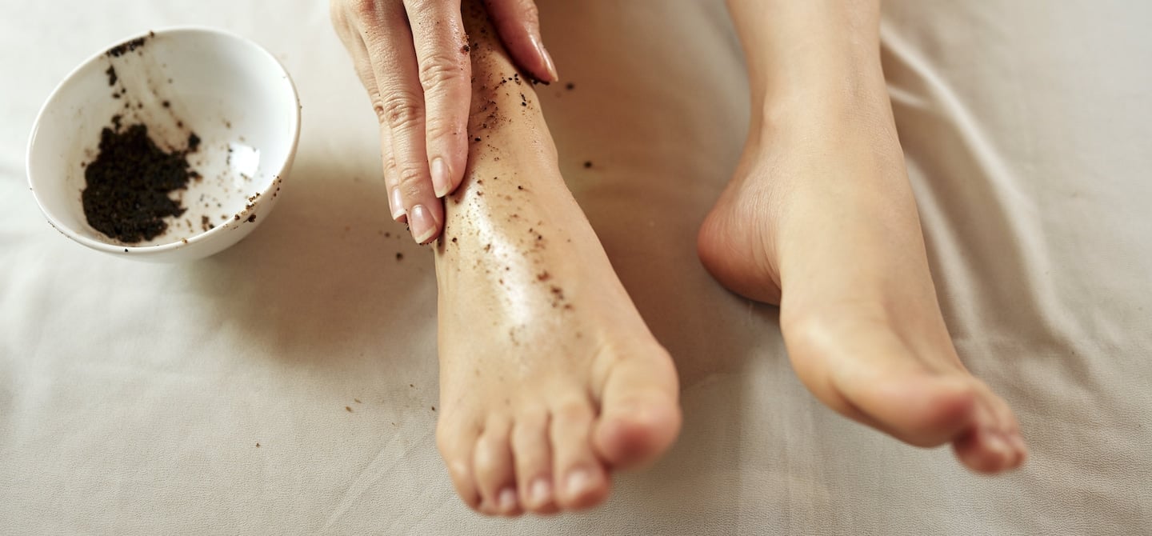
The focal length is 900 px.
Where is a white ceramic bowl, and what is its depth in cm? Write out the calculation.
Position in the image: (170, 113)
Endpoints: (28, 159), (298, 113)
Size in the image = sqrt((298 - 28)^2 + (159 - 113)^2) = 274 px
True size ≈ 12.0 cm
Depth = focal length * true size / size in the image = 900 * 12.0 / 274 = 39.4 cm
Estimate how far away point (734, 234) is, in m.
0.346
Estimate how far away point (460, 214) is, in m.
0.329
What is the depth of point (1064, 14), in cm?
42.3
